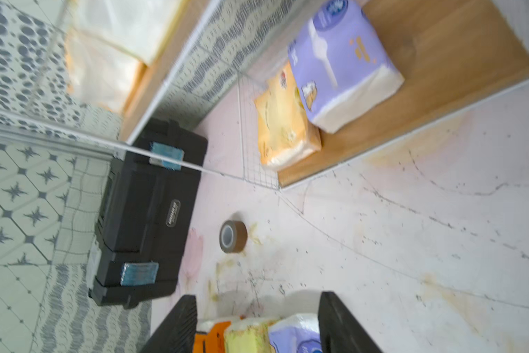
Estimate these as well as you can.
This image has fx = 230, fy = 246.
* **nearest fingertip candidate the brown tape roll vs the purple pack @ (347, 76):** The purple pack.
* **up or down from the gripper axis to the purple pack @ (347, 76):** Up.
